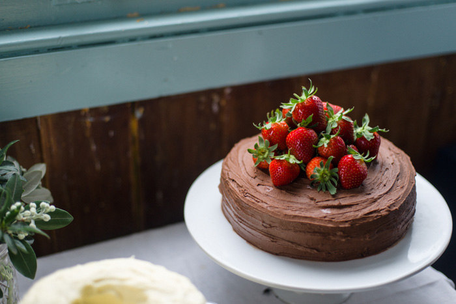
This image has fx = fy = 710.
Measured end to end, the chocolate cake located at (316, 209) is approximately 21.1 centimetres.
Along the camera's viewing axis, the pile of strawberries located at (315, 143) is 80.1 centimetres out.
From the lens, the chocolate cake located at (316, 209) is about 76.6 centimetres away.
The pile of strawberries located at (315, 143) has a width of 13.6 centimetres.
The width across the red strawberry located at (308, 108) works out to 3.8 centimetres.
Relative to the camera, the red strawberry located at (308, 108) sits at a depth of 80.5 centimetres.
